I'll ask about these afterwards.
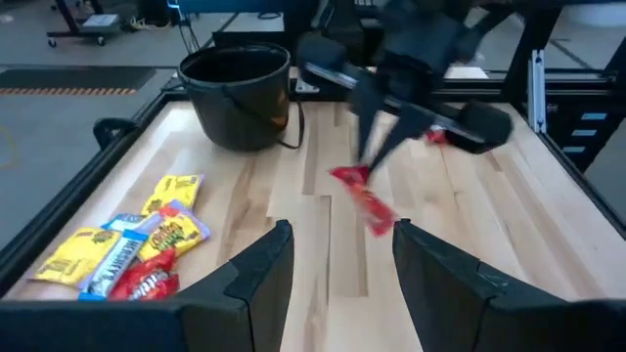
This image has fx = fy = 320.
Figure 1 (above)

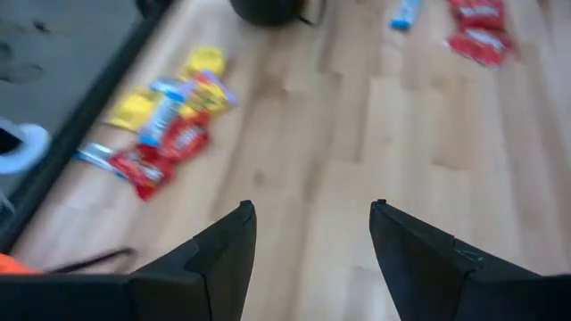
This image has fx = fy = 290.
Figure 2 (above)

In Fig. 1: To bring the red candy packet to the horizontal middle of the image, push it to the right.
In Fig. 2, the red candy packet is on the right.
